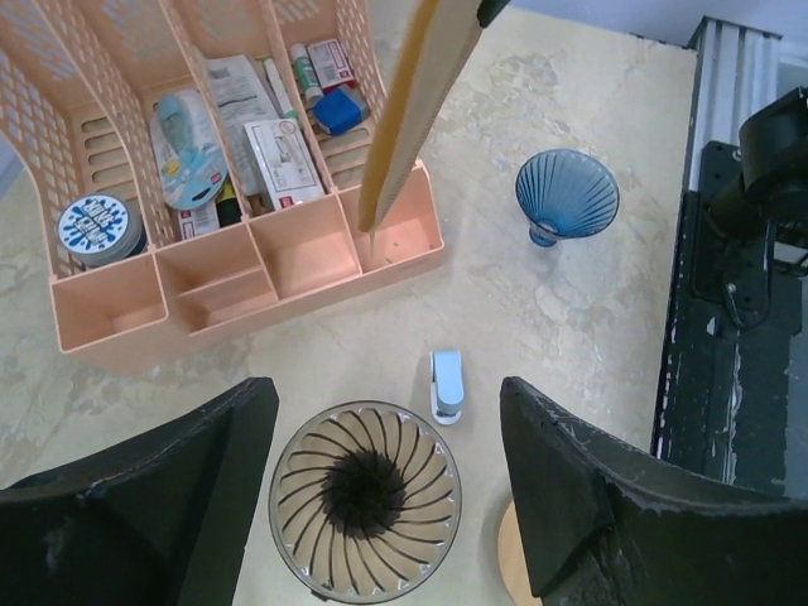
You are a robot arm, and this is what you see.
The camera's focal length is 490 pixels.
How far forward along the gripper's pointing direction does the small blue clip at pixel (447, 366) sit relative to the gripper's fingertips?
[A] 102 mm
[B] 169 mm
B
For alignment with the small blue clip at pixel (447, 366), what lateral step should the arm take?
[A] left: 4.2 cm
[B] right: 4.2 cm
B
